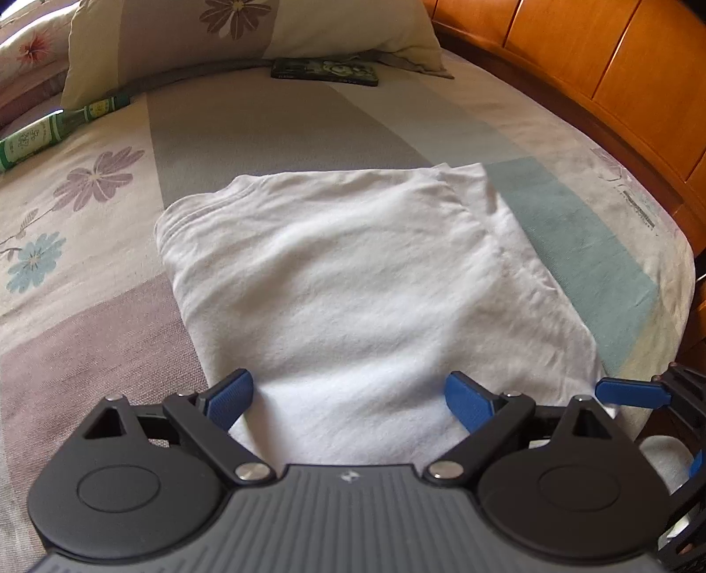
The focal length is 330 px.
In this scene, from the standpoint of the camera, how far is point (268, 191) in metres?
0.216

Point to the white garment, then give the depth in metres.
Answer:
(353, 273), 0.184 metres

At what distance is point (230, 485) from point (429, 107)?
472mm

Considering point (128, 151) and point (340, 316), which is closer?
point (340, 316)

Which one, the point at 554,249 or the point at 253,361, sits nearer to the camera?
the point at 253,361

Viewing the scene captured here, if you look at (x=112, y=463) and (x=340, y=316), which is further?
(x=340, y=316)

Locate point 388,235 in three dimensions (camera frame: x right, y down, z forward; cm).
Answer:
(2.5, -3.8, 20.1)

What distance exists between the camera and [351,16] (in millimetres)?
389

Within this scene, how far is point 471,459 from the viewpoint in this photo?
0.065 metres

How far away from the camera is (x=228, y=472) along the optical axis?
62mm

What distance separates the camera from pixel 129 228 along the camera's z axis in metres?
0.214

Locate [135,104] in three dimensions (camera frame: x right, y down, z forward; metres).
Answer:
(-0.301, -0.271, 0.329)

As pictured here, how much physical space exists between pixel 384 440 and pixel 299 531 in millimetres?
96

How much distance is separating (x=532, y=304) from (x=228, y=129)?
0.327 m

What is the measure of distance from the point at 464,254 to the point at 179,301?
178 mm

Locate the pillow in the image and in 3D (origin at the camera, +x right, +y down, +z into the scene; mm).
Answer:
(247,31), at (-150, -394, 350)

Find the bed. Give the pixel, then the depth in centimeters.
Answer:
[274, 128], 30.6 centimeters

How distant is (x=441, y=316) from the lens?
0.172 metres

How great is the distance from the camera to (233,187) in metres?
0.216

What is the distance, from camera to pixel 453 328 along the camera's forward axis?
0.169 m
